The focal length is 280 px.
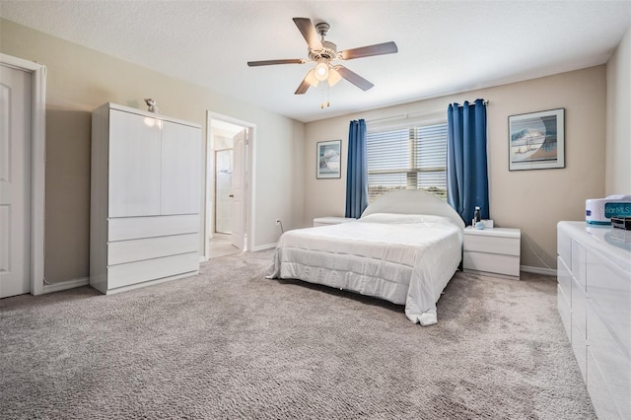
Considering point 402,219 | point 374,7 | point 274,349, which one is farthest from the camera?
point 402,219

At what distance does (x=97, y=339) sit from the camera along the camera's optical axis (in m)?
1.78

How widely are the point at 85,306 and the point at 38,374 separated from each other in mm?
1058

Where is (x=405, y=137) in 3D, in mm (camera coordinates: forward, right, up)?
(4633, 1491, 1197)

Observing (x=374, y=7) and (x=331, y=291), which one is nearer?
(x=374, y=7)

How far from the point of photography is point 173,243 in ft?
10.1

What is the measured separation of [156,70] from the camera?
3475 millimetres

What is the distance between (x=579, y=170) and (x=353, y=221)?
2868 mm

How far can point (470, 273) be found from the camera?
3432 millimetres

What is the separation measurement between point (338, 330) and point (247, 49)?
2.86 m

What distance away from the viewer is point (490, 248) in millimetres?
3311

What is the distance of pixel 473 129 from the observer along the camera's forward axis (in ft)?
12.8

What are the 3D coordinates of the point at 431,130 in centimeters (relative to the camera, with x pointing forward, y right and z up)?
(438, 181, 124)

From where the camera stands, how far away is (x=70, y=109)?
2.83 m

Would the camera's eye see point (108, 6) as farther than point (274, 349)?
Yes

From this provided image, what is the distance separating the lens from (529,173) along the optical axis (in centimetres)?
358

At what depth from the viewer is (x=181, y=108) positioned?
3752 millimetres

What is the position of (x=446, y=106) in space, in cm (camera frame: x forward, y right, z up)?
(414, 193, 152)

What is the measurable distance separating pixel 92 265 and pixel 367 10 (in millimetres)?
3583

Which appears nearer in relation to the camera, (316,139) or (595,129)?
(595,129)

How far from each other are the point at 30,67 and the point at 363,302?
3.69 m

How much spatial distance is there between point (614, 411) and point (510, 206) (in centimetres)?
326

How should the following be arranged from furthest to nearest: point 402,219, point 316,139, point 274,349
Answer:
point 316,139
point 402,219
point 274,349
